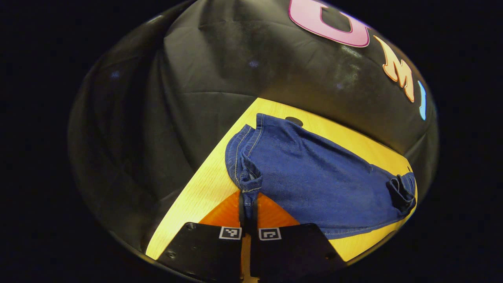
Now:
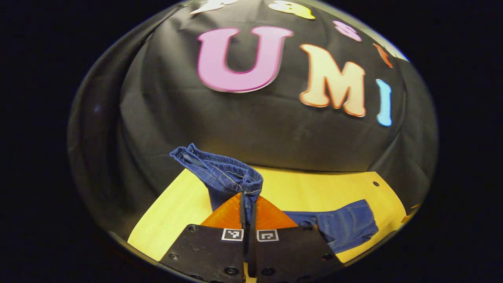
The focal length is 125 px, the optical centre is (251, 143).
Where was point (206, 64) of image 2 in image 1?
[299, 12]
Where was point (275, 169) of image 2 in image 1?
[347, 129]
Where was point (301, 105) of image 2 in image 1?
[383, 72]
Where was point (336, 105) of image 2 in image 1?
[401, 84]
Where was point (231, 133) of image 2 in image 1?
[321, 76]
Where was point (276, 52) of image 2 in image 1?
out of view
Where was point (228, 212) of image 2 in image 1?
on the gripper
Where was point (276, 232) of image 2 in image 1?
on the gripper
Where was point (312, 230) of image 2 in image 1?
on the gripper
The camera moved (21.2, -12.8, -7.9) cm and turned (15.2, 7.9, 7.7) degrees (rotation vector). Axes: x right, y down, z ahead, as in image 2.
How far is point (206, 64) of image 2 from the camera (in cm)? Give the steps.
Same point in image 1: (299, 12)
Lens distortion: too large to triangulate
Depth: about 30.8 cm
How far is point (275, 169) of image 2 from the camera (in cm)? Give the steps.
Same point in image 1: (347, 129)
Lens distortion: too large to triangulate
Depth: about 52.5 cm
